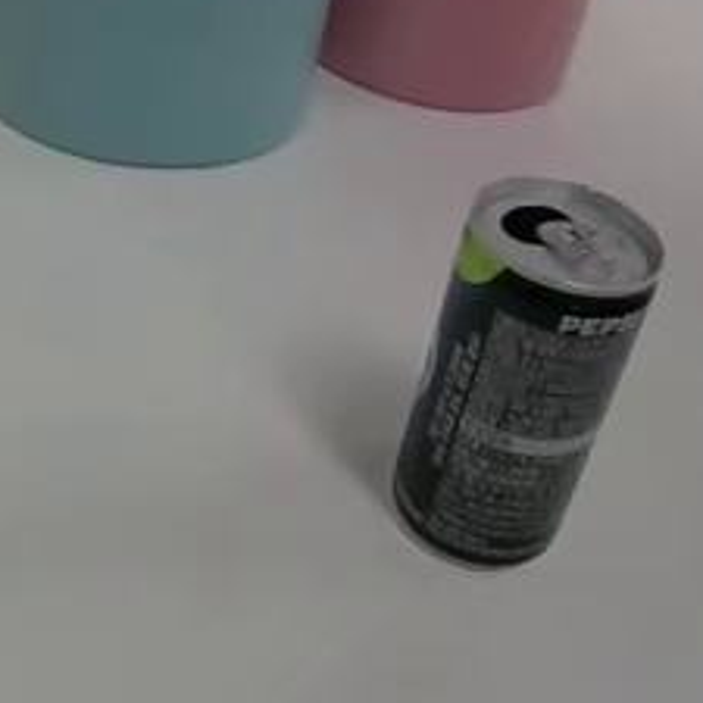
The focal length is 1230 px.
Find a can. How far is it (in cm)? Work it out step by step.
Position in the image: (523, 379)
Endpoints: (460, 559), (583, 188)
Size in pixels = √((583 - 460)² + (559 - 188)²) = 391 px
True size ≈ 11.1 cm
Depth = focal length · true size / size in pixels = 1230 · 11.1 / 391 = 34.9 cm
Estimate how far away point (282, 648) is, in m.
0.319
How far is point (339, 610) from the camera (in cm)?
33.3
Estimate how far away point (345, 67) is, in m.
0.604
